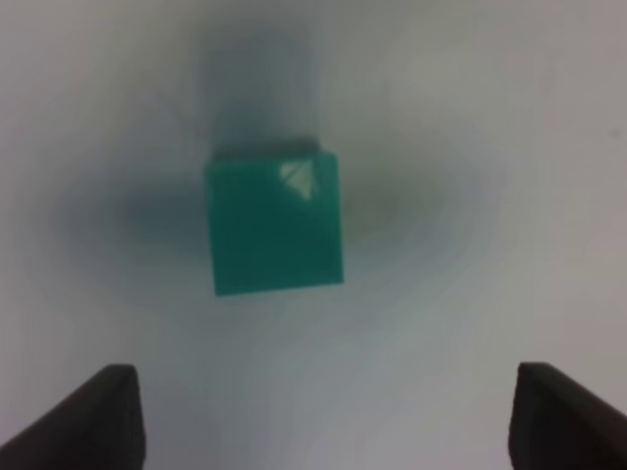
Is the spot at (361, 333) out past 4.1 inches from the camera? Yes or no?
yes

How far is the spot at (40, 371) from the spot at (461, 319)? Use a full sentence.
Going straight from the spot at (40, 371) to the spot at (461, 319) covers 6.0 inches.

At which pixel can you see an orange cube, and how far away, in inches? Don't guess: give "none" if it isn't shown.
none

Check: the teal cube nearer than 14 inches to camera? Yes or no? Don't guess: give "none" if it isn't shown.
yes

